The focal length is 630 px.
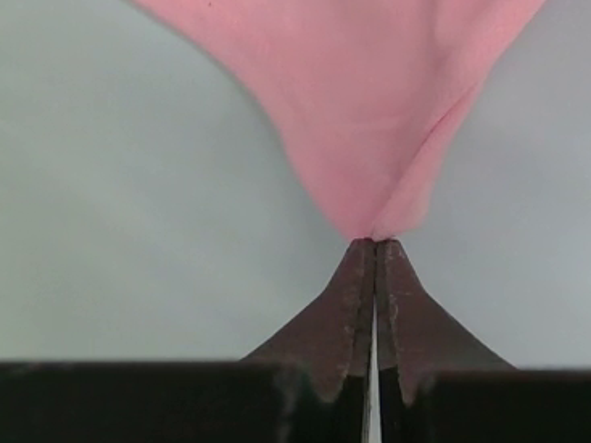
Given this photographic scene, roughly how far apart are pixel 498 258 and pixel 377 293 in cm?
11.5

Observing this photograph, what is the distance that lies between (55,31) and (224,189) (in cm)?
9.7

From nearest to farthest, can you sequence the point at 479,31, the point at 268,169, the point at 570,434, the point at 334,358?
the point at 570,434
the point at 334,358
the point at 479,31
the point at 268,169

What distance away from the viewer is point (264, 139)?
0.241m

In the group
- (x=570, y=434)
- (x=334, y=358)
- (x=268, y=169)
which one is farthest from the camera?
(x=268, y=169)

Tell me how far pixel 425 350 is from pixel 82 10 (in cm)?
22.8

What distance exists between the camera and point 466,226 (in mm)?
213

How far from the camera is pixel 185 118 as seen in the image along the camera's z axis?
0.255m

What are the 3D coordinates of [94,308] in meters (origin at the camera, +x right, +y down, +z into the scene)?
(-0.095, 0.040, 0.319)

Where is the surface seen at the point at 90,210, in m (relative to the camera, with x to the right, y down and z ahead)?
(-0.090, -0.006, 0.297)

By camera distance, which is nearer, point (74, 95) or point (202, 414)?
point (202, 414)

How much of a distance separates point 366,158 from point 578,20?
86mm

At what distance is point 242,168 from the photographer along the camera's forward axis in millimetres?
250

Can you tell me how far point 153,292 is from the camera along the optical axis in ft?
0.972

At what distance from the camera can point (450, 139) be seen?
0.674 ft

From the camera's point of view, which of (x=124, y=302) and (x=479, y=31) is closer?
(x=479, y=31)

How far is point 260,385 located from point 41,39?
0.904 feet

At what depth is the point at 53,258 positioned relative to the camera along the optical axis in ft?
1.050

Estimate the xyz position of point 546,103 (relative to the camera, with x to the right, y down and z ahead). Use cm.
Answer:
(7.8, -3.7, 18.6)

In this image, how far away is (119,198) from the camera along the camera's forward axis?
0.286 meters

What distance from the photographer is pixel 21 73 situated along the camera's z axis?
287 millimetres

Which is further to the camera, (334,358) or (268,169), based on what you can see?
(268,169)

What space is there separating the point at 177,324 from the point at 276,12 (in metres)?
0.148
